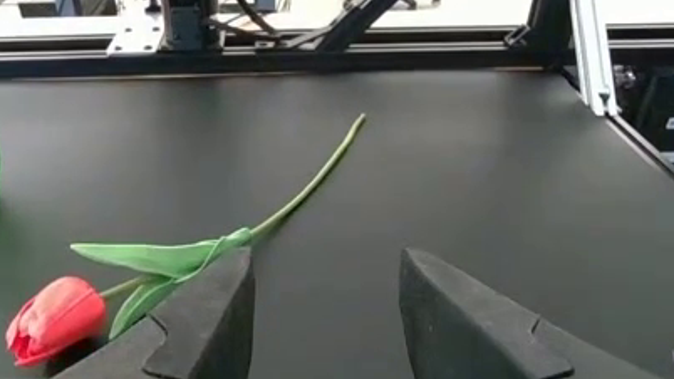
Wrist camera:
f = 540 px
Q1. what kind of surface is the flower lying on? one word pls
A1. Table

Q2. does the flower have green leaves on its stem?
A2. Yes, there are green leaves on the stem.

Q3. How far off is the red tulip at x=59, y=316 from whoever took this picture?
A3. 0.242 m

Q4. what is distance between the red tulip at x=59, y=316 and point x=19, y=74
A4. 0.366 m

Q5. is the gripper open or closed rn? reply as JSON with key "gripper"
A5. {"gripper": "open"}

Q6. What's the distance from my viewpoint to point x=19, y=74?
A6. 0.507 m

